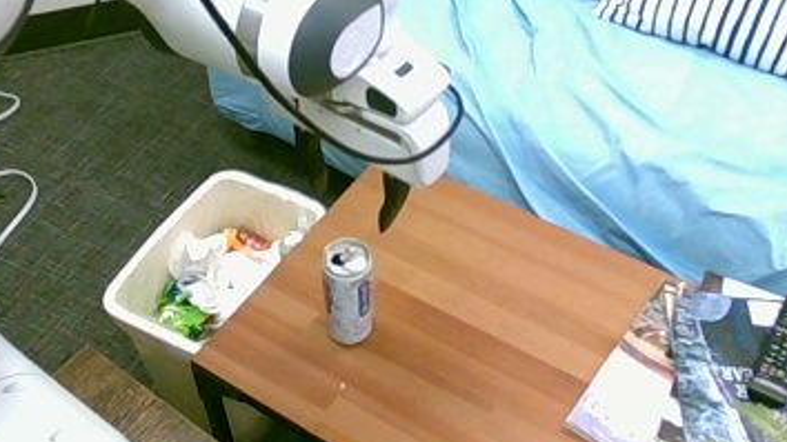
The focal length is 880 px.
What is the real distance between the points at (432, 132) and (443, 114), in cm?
2.1
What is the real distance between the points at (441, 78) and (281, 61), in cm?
17.6
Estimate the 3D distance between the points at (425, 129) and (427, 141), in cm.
1.1
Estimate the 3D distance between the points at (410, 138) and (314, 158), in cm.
16.6
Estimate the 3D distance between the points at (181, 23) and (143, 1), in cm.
3.8
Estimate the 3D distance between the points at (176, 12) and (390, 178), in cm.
26.8
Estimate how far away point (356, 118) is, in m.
0.807
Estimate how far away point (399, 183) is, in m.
0.836
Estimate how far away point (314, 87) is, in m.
0.652
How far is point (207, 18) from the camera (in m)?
0.651
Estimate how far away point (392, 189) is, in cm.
84.2
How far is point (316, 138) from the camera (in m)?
0.877
